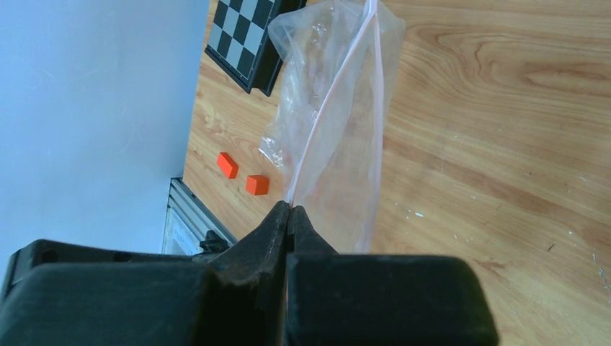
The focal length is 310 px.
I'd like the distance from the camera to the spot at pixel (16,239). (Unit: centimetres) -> 58.5 cm
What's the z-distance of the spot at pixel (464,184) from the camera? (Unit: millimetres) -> 277 mm
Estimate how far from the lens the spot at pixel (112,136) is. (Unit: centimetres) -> 62.1 cm
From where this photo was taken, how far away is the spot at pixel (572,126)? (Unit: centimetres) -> 22.3 cm
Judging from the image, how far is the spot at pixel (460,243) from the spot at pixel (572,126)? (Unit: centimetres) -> 12.6 cm
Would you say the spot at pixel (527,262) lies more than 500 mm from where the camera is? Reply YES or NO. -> NO
